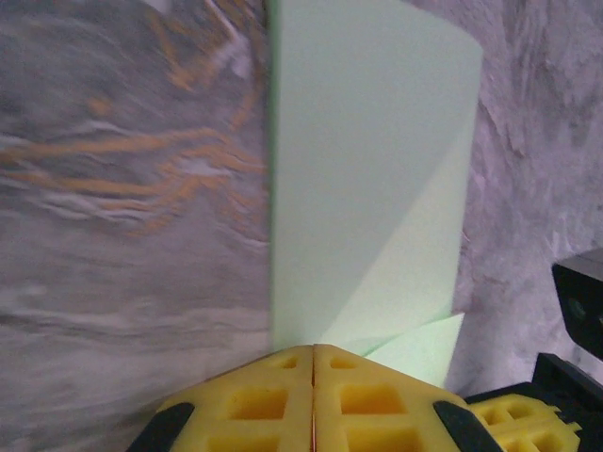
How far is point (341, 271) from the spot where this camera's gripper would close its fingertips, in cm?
2.6

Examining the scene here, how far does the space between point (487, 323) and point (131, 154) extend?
0.687ft

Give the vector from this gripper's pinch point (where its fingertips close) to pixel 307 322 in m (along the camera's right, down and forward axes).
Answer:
(-0.001, -0.010, 0.004)

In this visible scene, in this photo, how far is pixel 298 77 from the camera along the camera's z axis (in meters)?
0.083

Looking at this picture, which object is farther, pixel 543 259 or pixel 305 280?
pixel 543 259

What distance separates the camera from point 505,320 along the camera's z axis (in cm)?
23.4

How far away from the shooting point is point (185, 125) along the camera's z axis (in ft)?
0.215

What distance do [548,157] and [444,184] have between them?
6.48 inches

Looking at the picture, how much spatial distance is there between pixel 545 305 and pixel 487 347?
0.146m

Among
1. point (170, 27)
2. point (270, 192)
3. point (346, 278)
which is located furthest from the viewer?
point (346, 278)

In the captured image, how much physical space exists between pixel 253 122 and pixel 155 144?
0.021 m

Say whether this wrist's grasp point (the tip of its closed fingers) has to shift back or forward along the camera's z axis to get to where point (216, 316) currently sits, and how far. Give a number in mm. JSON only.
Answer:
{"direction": "back", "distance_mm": 17}

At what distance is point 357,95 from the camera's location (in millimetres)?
98

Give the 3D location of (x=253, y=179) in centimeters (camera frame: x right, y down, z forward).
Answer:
(-1.1, -1.0, 7.8)

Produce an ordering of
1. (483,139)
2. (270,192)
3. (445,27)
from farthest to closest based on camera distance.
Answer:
(483,139) → (445,27) → (270,192)

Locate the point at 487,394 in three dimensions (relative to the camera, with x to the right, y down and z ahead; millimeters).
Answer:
(87, 80, 175)

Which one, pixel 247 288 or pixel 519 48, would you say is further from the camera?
pixel 519 48

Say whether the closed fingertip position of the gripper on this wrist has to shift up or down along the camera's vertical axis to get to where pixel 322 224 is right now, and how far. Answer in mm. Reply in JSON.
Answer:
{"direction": "up", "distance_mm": 36}

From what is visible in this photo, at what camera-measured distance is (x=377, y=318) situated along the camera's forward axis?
0.399ft

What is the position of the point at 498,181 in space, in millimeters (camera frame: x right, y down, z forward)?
(99, -23, 188)

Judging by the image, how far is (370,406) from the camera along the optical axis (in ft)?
0.236

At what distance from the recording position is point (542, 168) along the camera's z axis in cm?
24.7

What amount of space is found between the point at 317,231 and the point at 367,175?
0.98 inches

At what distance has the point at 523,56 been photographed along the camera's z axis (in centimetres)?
18.9

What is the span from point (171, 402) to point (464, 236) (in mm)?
141

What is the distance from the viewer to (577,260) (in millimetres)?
161

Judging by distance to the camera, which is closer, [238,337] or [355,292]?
[238,337]
